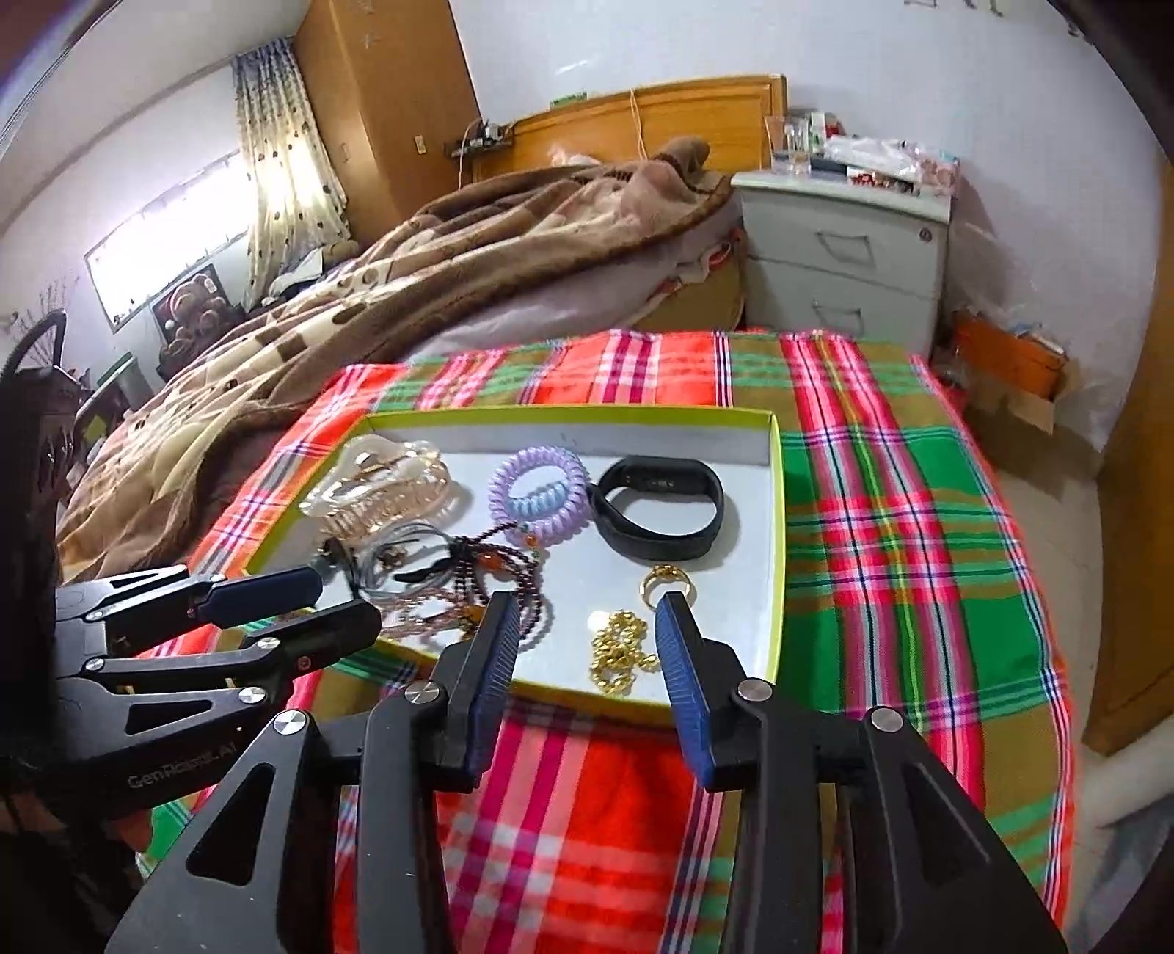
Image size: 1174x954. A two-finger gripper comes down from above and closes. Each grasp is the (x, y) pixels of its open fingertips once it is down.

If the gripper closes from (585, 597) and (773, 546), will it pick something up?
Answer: No

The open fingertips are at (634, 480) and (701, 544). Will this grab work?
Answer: No

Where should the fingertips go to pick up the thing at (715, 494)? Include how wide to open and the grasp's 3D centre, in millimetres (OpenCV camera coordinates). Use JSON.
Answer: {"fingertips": [[583, 547], [728, 476]], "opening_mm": 81, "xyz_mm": [37, 8, 215]}

